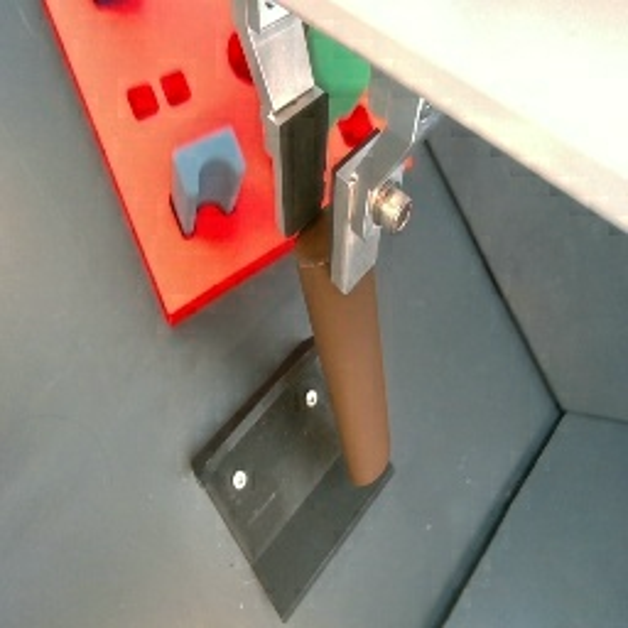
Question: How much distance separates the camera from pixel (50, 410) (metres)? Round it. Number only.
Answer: 0.27

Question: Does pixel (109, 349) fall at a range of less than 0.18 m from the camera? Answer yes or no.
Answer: No.

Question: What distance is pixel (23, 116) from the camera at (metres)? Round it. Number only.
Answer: 0.29

